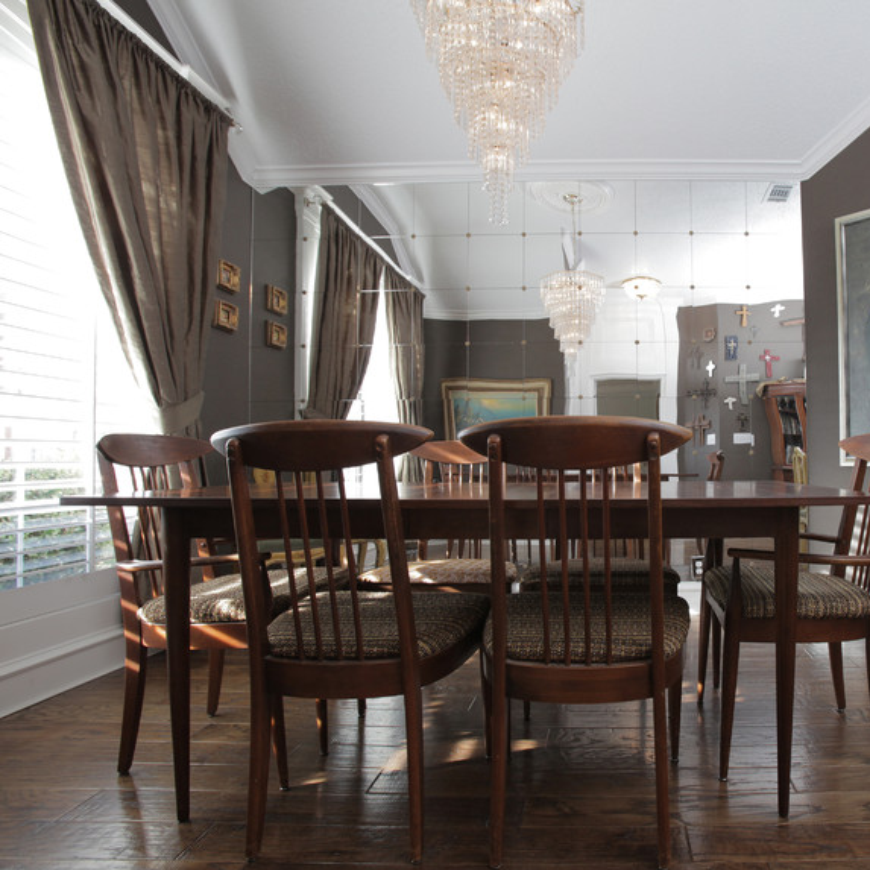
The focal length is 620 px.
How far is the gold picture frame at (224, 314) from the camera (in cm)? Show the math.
Edge pixels: (226, 301), (226, 331)
Physical size ~ 19.1 cm
Size in the image = 331 - 301 = 30 px
Distance = focal length * physical size / size in the image = 620 * 19.1 / 30 = 394.7 cm
